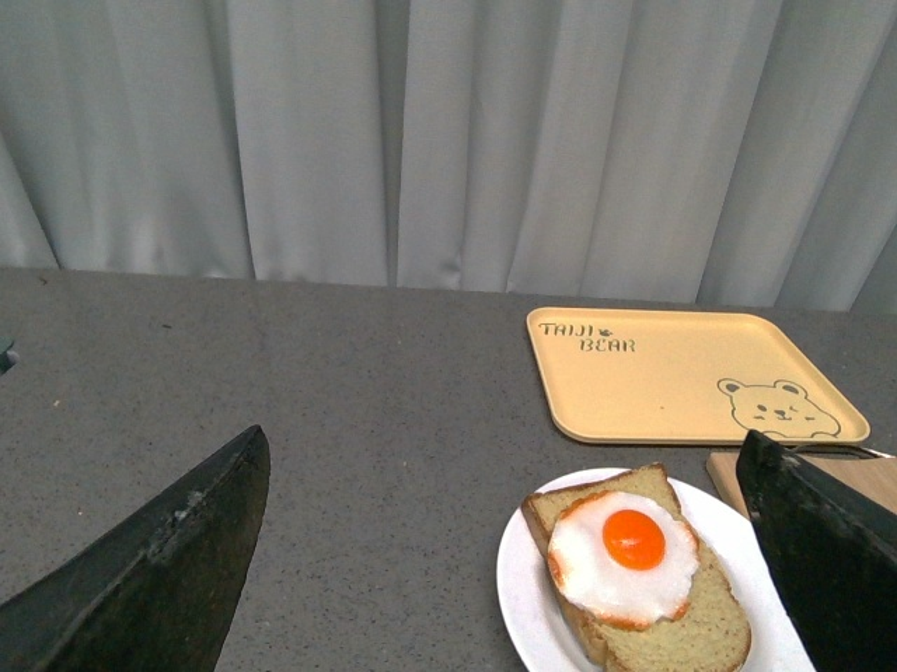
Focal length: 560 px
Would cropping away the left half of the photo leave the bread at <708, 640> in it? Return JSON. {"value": "yes"}
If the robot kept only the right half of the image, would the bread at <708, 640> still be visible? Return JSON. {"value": "yes"}
